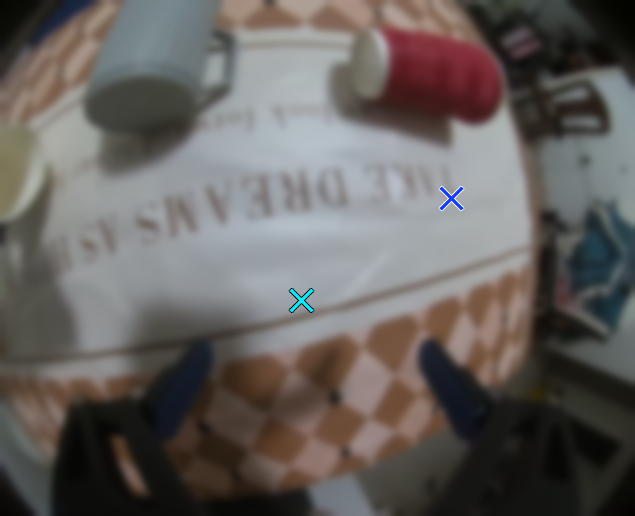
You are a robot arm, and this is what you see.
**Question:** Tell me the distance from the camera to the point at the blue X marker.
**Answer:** 20.0 cm

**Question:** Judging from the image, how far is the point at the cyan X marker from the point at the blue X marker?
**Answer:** 16.8 cm

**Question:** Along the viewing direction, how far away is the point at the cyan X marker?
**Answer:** 17.5 cm

